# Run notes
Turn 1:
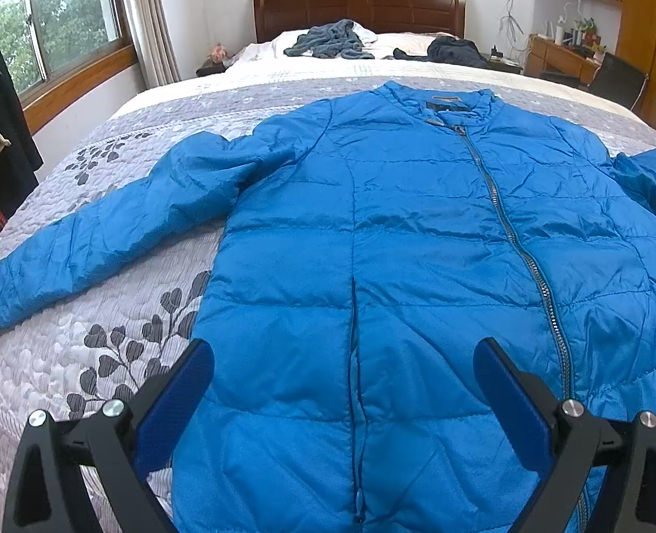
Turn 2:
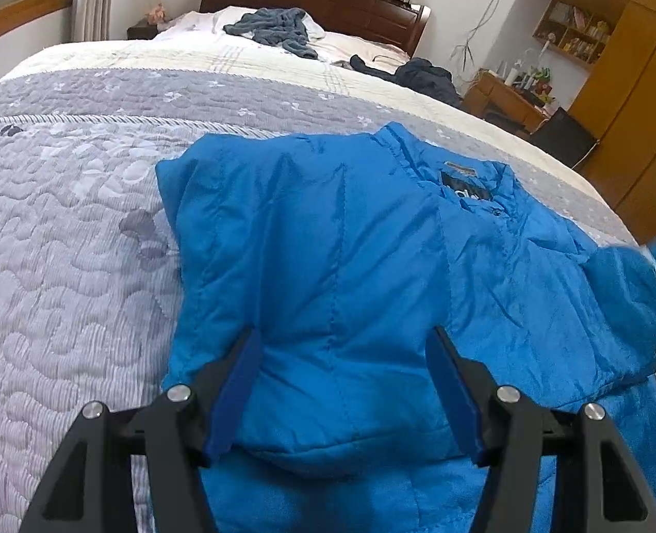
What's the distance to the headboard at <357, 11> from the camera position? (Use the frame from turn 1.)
201.7 cm
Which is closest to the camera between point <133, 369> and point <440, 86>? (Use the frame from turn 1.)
Point <133, 369>
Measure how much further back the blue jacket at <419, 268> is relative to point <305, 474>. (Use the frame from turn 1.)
6.7 cm
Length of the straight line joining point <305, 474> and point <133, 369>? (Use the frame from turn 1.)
13.9 cm
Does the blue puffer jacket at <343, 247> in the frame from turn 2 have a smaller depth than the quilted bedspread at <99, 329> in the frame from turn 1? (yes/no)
Yes
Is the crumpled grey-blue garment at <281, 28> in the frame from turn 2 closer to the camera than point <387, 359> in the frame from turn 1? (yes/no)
No
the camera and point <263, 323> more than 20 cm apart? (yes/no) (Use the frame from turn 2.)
No
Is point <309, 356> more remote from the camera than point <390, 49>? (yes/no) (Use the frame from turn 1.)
No
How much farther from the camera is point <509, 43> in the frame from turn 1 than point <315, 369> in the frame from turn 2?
194.6 cm
